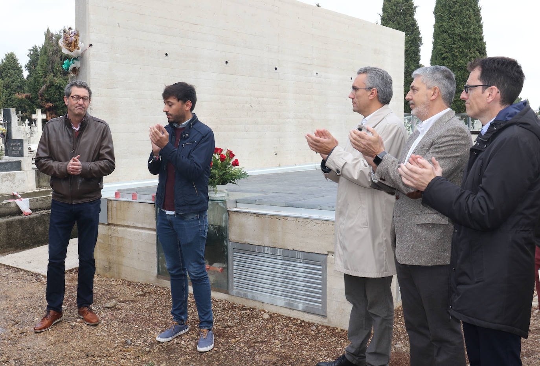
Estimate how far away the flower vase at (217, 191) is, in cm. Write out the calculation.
Endpoints: (208, 191), (227, 190)
Physical size: about 18.5 cm
Size in the image = sqrt((227 - 208)^2 + (191 - 190)^2) = 19 px
Focal length: about 480 px
Distance from the camera = focal length * physical size / size in the image = 480 * 18.5 / 19 = 467.4 cm
